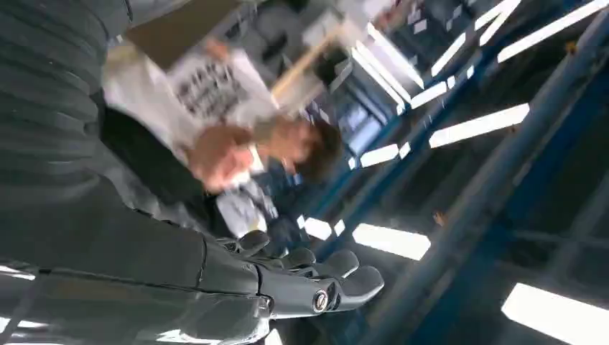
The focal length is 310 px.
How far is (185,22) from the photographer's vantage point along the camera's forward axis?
0.355 metres

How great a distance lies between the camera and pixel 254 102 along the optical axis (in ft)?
3.859

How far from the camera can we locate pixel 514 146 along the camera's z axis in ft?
8.063

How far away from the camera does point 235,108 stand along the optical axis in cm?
112.5
